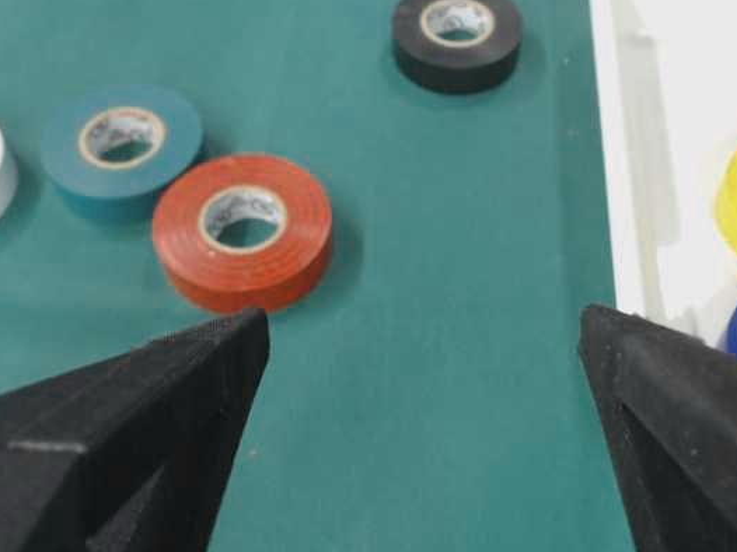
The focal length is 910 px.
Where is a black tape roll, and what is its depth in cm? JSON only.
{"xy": [458, 27], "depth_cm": 46.8}
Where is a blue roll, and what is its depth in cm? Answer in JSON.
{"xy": [118, 145], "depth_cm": 41.9}
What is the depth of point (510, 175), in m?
0.417
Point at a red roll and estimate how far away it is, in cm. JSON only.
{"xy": [268, 275], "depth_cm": 36.1}
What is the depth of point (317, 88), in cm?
44.4
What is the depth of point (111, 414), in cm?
10.0
